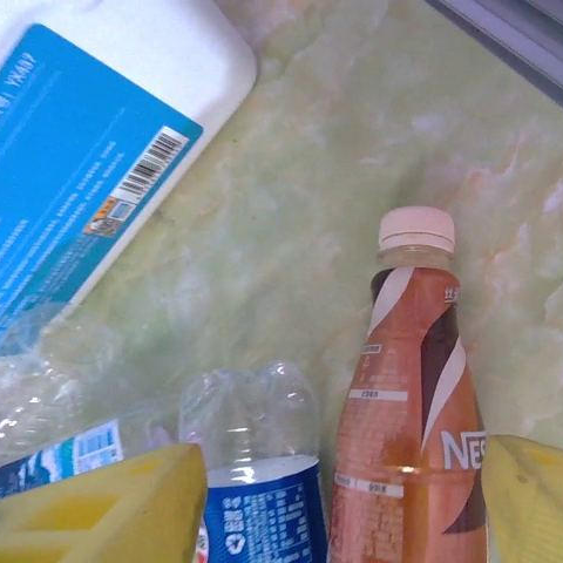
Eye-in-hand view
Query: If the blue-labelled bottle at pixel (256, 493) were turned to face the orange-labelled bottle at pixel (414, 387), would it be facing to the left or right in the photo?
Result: right
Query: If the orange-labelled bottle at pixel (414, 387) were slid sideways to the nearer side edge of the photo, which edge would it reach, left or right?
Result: right
